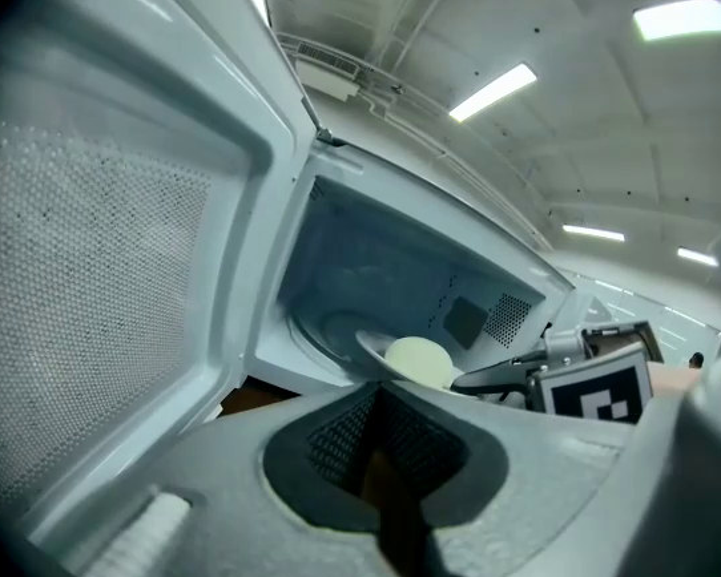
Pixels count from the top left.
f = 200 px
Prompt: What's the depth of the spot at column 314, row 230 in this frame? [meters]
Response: about 0.356m

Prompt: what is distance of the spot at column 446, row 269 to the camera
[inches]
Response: about 17.3in

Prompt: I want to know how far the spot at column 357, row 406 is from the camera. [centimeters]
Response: about 8.5cm

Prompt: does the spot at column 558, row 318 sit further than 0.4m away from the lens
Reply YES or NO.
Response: NO

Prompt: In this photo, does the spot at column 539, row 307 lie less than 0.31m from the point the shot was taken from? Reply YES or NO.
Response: YES

